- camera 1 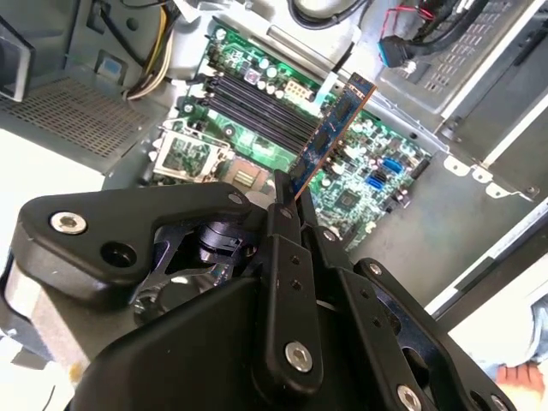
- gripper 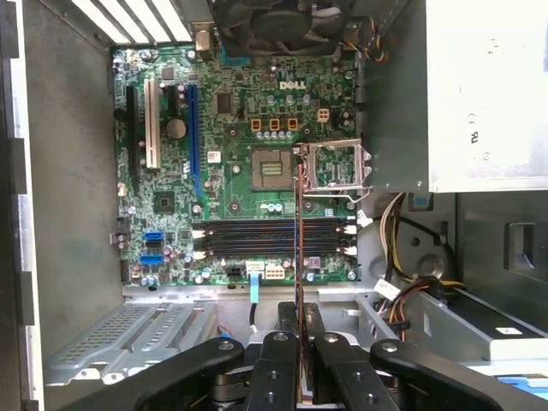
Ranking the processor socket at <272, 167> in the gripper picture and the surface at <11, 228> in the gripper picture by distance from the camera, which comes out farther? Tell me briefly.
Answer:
The processor socket at <272, 167> in the gripper picture is the farther one.
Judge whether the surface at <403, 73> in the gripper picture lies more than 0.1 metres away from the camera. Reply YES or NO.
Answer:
YES
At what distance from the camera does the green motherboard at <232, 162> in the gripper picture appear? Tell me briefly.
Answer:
The green motherboard at <232, 162> in the gripper picture sits about 0.345 metres away.
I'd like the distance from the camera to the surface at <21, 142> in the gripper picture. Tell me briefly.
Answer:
0.193 metres.
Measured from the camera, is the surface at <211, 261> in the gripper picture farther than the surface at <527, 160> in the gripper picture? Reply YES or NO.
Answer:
YES
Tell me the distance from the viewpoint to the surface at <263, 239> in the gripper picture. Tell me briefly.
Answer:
0.342 metres, roughly.
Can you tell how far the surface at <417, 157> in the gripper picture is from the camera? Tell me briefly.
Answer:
0.218 metres.
